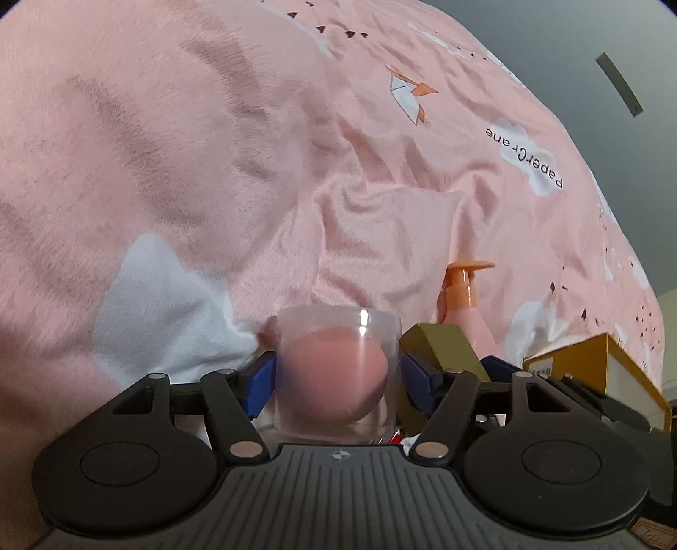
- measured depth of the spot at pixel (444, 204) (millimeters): 260
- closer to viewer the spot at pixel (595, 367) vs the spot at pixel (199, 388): spot at pixel (199, 388)
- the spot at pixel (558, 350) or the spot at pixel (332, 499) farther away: spot at pixel (558, 350)
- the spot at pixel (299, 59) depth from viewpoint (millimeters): 137
